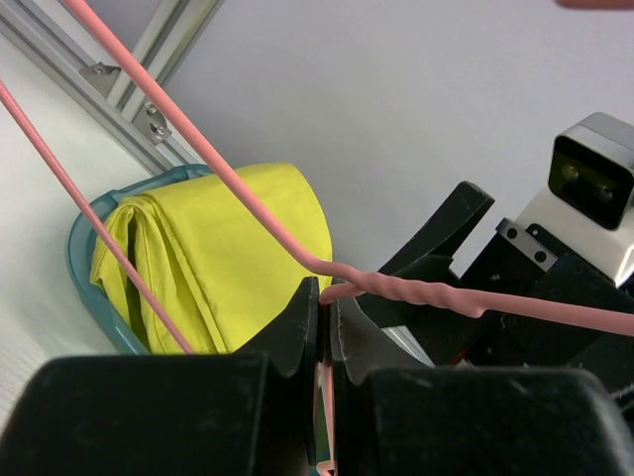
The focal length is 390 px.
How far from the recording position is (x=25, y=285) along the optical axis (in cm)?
36.2

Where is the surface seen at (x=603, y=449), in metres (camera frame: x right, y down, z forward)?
(0.022, 0.016, 0.029)

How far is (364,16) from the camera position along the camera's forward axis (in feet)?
1.53

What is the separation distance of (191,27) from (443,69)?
0.29 meters

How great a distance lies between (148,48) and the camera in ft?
1.35

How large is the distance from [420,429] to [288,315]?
0.248ft

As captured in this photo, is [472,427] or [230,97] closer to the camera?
[472,427]

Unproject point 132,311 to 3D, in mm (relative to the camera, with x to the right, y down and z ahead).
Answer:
(-175, 68, 355)

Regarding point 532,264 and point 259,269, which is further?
point 259,269

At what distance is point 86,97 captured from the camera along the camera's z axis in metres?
0.48

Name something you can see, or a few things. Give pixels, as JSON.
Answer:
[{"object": "hanger", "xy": [415, 287]}]

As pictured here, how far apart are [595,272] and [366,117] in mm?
414

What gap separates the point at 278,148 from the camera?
2.000ft

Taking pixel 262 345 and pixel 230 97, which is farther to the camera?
pixel 230 97

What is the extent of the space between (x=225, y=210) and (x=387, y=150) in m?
0.26

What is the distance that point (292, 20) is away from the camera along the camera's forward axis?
49.3 cm

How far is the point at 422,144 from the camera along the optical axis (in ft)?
1.76

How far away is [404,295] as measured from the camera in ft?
0.38
